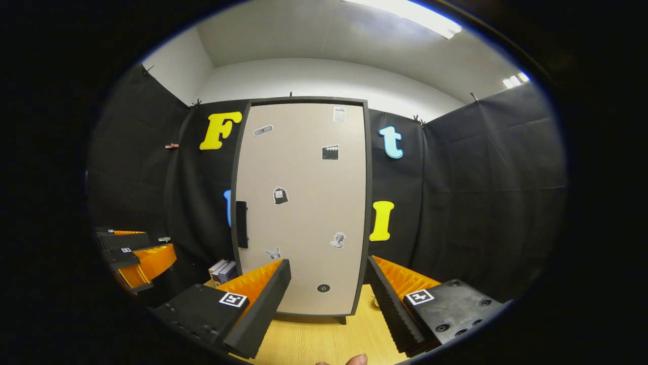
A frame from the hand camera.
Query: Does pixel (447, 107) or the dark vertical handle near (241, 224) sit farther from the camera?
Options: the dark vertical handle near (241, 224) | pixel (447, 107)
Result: pixel (447, 107)
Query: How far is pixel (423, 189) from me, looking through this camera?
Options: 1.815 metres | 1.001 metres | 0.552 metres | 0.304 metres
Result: 1.001 metres
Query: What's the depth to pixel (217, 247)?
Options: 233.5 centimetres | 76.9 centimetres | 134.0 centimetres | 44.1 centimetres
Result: 76.9 centimetres
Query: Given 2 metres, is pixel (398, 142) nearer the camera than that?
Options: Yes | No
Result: Yes
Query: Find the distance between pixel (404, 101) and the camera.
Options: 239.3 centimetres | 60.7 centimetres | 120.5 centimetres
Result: 120.5 centimetres
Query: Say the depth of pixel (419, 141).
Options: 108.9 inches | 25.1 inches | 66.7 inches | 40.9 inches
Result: 40.9 inches
